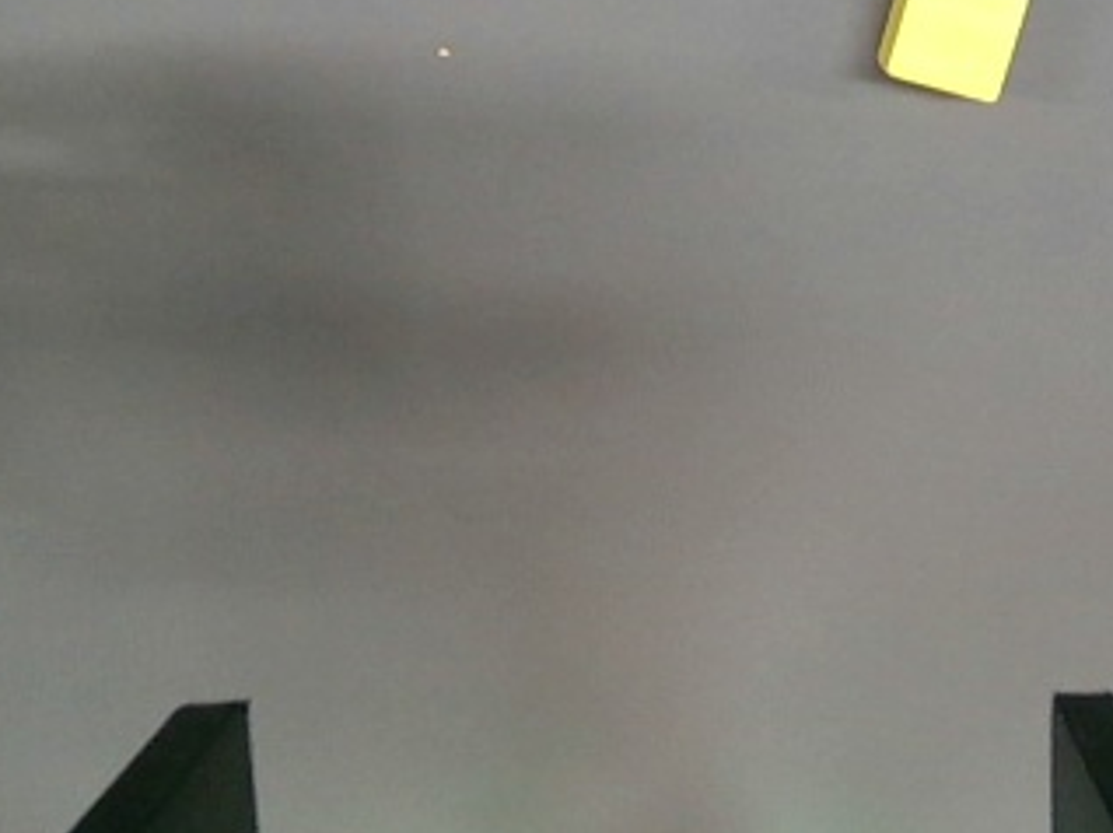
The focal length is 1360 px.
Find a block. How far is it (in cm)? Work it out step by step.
Pixel: (953, 29)
Opposite edges: (888, 16), (1017, 50)
Size in the image = √((1017 − 888)² + (50 − 16)²) = 133 px
Real size ≈ 5.6 cm
Distance from the camera = focal length × real size ÷ size in the image = 1360 × 5.6 ÷ 133 = 57.3 cm
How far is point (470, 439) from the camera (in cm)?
67.3
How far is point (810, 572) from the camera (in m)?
0.688
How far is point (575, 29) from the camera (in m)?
0.624
